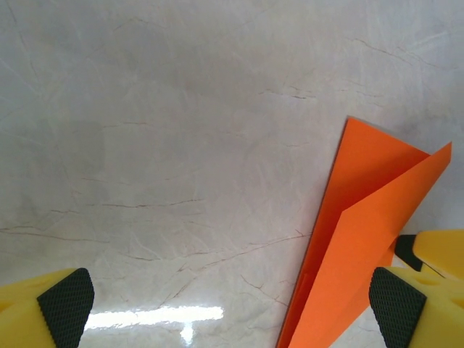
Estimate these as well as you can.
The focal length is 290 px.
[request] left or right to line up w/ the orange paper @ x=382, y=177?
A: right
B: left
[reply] A: right
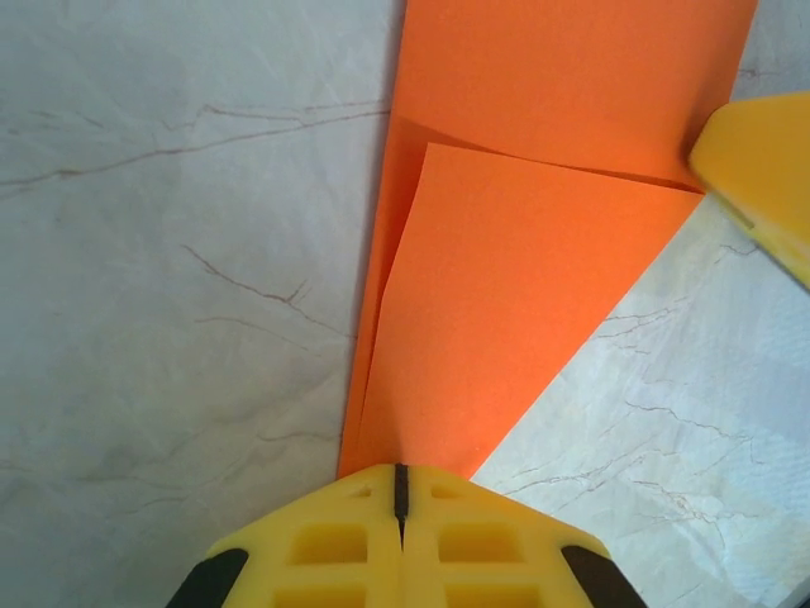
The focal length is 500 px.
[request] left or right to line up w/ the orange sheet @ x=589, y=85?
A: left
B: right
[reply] B: right
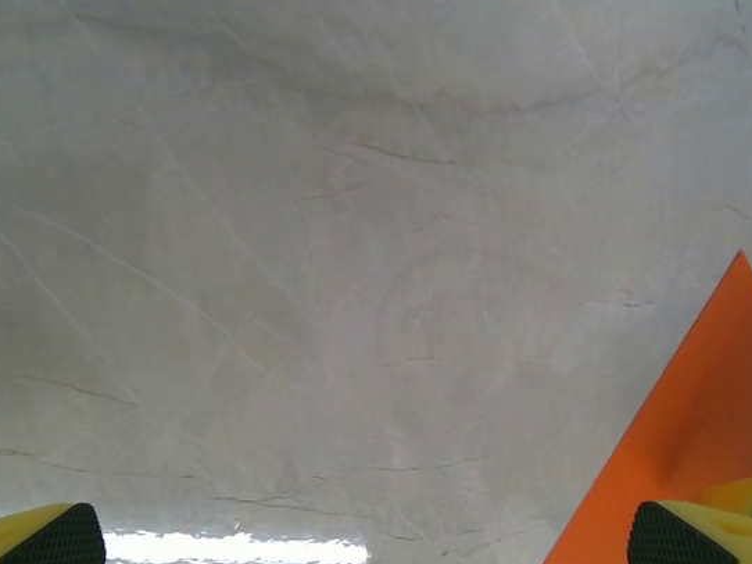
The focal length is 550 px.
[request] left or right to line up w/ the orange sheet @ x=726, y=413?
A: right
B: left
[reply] A: right
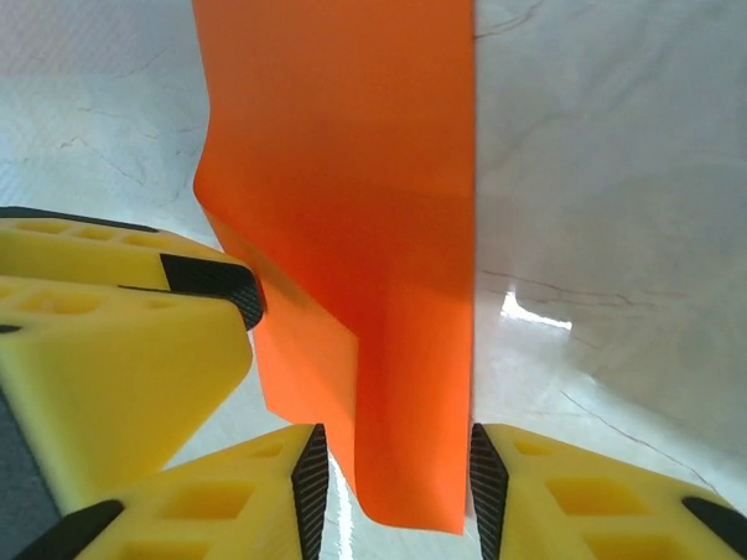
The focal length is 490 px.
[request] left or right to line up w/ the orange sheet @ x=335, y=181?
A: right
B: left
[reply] B: left
